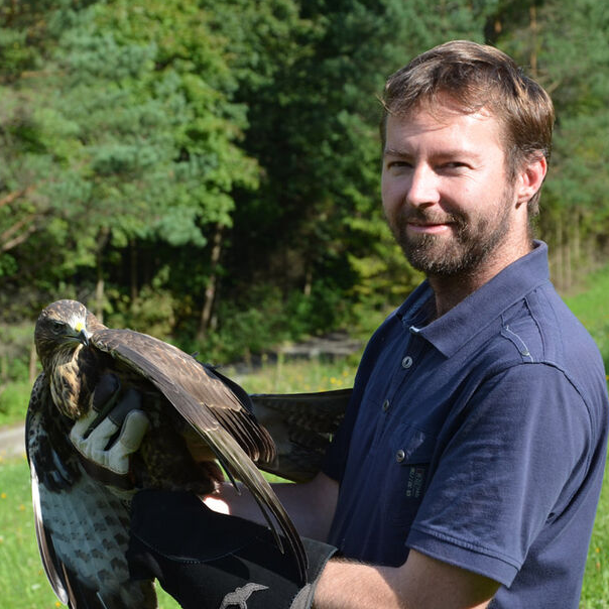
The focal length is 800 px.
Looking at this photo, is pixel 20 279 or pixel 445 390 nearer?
pixel 445 390

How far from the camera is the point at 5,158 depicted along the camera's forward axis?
1392cm

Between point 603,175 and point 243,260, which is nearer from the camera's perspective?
point 603,175

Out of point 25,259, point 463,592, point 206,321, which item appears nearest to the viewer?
point 463,592

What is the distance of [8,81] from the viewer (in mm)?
14197

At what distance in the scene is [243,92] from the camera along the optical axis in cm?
2351

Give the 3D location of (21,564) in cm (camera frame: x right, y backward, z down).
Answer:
(-149, -420, 137)

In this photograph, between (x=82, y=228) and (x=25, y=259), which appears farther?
(x=25, y=259)

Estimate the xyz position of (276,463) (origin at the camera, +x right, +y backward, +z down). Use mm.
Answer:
(-75, -2168, 432)

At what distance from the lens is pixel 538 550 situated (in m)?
1.47

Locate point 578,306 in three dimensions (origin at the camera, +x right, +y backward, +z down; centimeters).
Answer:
(629, -1830, 3)

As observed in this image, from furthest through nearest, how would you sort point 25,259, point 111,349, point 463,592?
point 25,259 → point 111,349 → point 463,592

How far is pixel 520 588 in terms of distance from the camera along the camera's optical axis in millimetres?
1481

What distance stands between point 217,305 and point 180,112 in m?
8.20

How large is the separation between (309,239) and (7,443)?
14366 millimetres

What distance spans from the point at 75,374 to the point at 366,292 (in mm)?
18492

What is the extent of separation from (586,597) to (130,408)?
202cm

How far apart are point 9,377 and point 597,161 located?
49.3 feet

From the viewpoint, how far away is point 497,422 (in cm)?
138

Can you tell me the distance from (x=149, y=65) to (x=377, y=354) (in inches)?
621

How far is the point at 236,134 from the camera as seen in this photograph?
22.2 meters

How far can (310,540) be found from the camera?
1663 millimetres

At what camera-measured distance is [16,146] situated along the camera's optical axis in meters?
14.5
